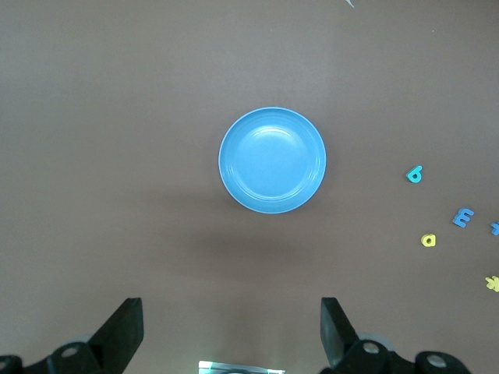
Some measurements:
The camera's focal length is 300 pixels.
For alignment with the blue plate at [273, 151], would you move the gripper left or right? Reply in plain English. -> The lateral correction needed for the blue plate is to the right.
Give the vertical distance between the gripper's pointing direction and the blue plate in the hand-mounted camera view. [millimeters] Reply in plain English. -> The up/down offset of the blue plate from the tool axis, in the gripper's own frame, is 99mm up.
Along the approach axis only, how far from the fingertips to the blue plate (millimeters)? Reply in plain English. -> Along where the gripper points, the separation between its tips and the blue plate is 415mm.
